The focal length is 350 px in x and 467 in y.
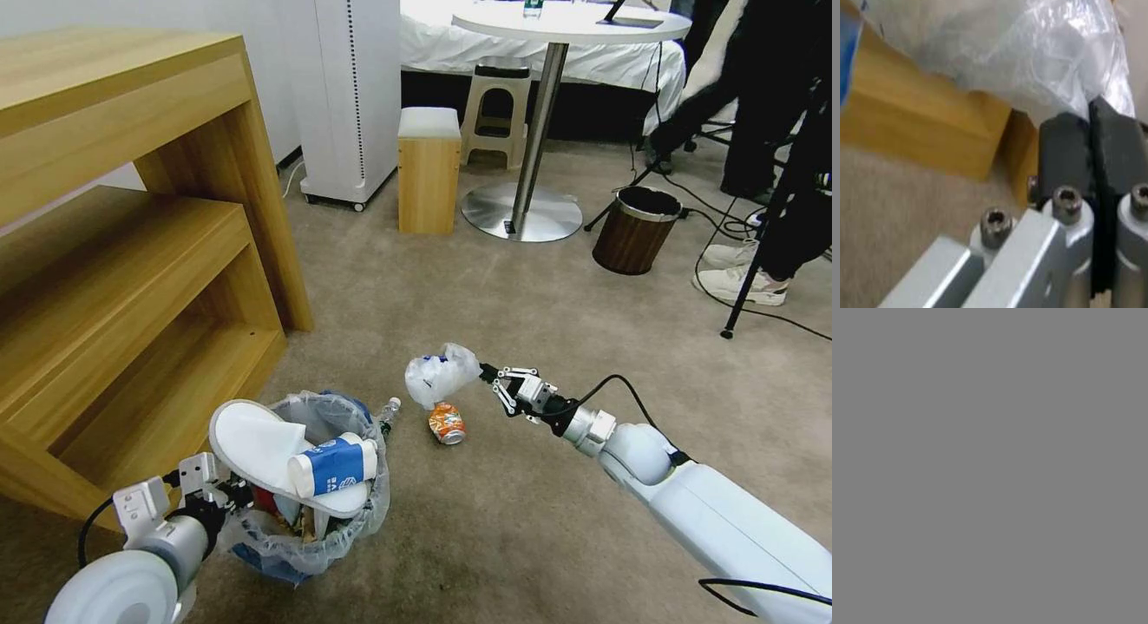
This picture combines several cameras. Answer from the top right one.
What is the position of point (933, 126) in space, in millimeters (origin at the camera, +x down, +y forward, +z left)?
(-45, 772, 124)

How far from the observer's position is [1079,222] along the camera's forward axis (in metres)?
0.094

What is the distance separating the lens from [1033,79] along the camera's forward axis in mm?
131

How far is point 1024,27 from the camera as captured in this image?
0.129m

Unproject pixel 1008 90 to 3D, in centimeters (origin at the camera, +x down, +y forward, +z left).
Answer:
(-1.8, 13.5, -0.6)

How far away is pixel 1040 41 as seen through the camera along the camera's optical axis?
129 mm

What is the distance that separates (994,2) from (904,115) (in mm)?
645

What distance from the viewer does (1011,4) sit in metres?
0.128

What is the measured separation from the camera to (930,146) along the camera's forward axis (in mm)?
788

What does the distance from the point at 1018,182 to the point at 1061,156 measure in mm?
735

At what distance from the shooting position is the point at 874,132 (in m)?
0.739

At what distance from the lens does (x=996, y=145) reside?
2.711 ft

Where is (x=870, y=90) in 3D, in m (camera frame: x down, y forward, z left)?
(-0.093, 0.717, 0.232)

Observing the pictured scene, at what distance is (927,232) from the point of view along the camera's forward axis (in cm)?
68.8
